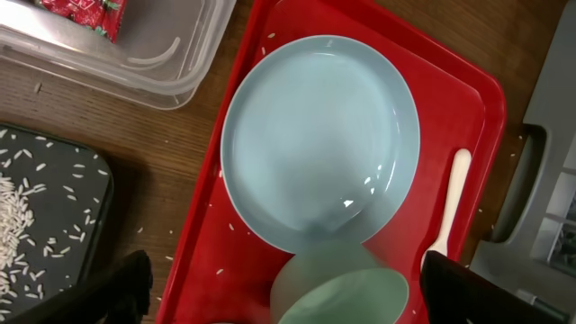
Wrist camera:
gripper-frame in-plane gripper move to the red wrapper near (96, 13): 0.12 m to the left / 0.08 m up.
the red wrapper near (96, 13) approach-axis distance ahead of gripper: 0.13 m.
